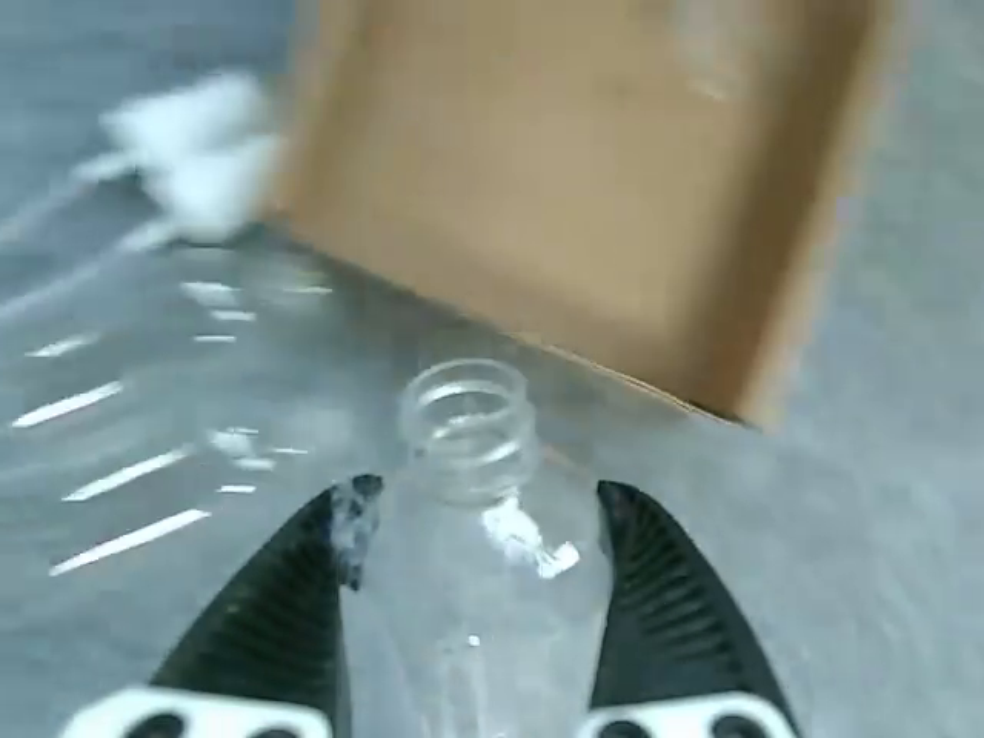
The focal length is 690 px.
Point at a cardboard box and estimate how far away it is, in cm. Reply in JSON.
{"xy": [525, 160], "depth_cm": 23.2}
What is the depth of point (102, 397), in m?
0.22
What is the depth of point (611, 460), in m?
0.23
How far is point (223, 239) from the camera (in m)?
0.22
